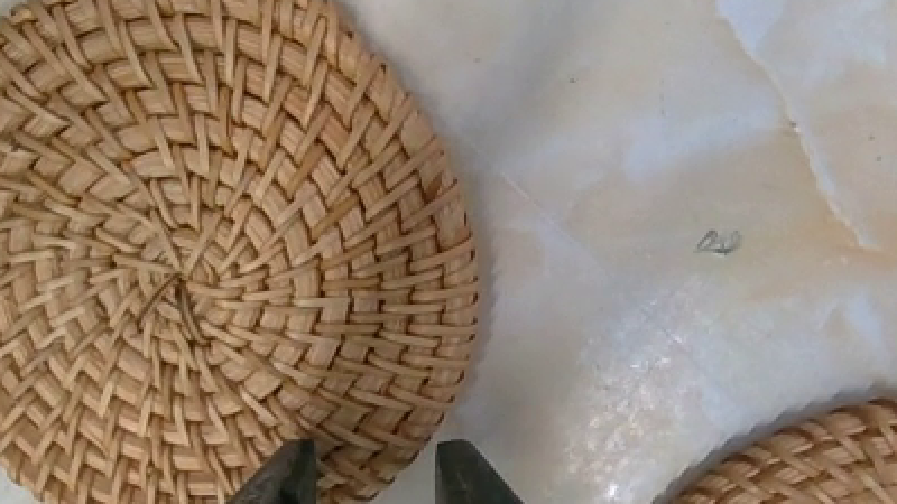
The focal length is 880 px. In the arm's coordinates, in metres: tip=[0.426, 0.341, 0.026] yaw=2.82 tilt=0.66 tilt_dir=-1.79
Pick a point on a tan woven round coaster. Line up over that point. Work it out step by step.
Tan woven round coaster: at (185, 247)
Spot straight below the gripper: (374, 442)
Gap right in the image ≈ -0.032 m
Gap up in the image ≈ 0.033 m
Image right, in the arm's axes = (cos(yaw), sin(yaw)) = (cos(2.82), sin(2.82)) = (-0.949, 0.316)
Image up, in the arm's axes = (-sin(yaw), cos(yaw)) = (-0.316, -0.949)
Move = gap right × image right + gap up × image up = -0.032 × (-0.949, 0.316) + 0.033 × (-0.316, -0.949) = (0.020, -0.041) m
Goal = tip + move = (0.426, 0.341) + (0.020, -0.041) = (0.446, 0.300) m
Length of the move = √(0.020² + (-0.041)²) = 0.046 m
Lined up already (within 0.02 m)? 0.046 ≥ 0.02, so no
